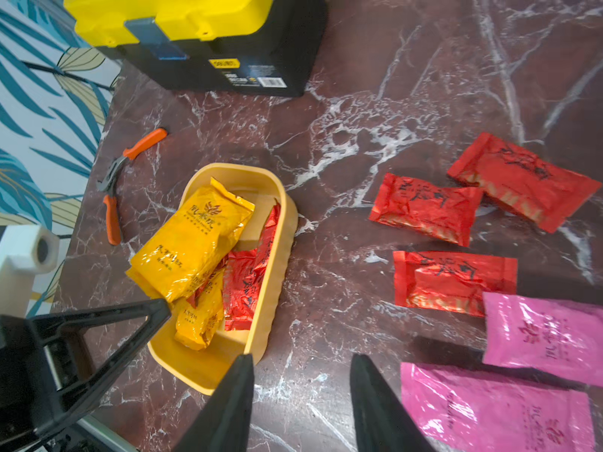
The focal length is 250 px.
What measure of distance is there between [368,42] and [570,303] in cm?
36.0

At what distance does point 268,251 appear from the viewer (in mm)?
293

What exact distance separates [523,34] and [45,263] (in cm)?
51.1

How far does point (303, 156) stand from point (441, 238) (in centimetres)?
20.4

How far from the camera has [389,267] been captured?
0.955 ft

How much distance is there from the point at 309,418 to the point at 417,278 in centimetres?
19.2

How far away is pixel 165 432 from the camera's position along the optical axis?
36.6 cm

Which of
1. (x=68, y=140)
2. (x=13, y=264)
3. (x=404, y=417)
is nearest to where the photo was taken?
(x=404, y=417)

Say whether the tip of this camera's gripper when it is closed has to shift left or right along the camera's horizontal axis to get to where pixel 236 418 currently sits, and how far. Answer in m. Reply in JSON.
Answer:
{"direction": "left", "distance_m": 0.019}

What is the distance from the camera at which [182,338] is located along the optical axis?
1.104 ft

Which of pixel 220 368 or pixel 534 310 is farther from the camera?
pixel 220 368

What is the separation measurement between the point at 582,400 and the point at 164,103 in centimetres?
70.4

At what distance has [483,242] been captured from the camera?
261mm

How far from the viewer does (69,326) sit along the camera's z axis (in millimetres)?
177

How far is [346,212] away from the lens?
1.059 ft

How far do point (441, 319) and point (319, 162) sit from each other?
0.227 meters

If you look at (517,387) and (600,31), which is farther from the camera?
(600,31)

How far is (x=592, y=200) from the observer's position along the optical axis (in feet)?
0.767

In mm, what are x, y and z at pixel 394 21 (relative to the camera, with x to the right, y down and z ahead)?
(128, -265, 349)

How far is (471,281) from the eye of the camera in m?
0.238

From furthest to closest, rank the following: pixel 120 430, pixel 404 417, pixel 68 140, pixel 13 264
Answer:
pixel 68 140, pixel 120 430, pixel 13 264, pixel 404 417

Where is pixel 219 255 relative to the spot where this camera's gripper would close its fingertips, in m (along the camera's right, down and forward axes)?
(-0.074, -0.025, 0.133)

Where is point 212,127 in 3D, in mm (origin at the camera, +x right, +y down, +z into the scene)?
(-159, -165, 452)

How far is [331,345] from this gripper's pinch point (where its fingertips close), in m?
0.222

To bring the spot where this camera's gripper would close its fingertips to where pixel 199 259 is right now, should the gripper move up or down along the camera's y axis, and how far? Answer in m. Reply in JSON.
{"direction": "up", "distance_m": 0.023}

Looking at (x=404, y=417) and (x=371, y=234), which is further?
(x=371, y=234)

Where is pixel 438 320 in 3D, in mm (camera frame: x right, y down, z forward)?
(140, 91, 263)
